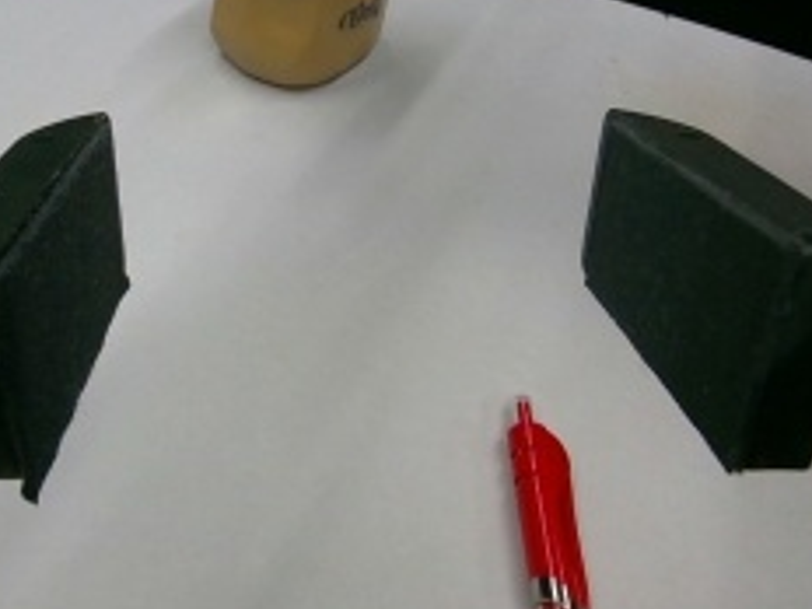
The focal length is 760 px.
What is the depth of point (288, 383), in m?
0.233
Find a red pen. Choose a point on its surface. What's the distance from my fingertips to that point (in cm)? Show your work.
Where the fingertips would meet: at (337, 166), depth ≈ 10.8 cm
Red pen: at (537, 453), depth ≈ 20.9 cm
Forward = object depth - fingertip depth = 20.9 - 10.8 = 10.1 cm
Right of the fingertips ≈ 6.0 cm
Down from the fingertips ≈ 7.4 cm
Distance = √(forward² + right² + down²) = √(10.1² + 6.0² + 7.4²) = 13.9 cm
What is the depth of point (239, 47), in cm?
33.5
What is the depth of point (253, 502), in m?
0.205
